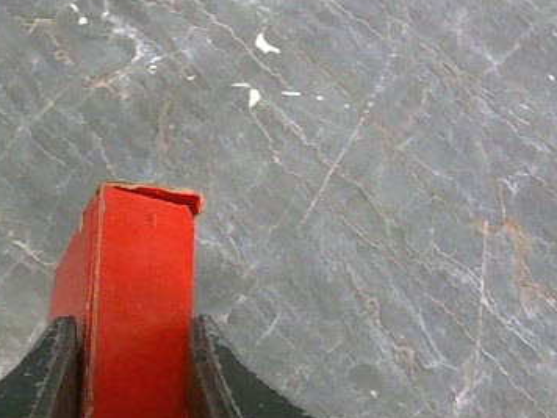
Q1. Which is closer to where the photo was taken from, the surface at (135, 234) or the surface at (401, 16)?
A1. surface at (135, 234)

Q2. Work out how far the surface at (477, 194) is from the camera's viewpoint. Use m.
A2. 0.315

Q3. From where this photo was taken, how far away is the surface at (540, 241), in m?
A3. 0.325

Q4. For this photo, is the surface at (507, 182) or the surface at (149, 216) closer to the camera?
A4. surface at (149, 216)

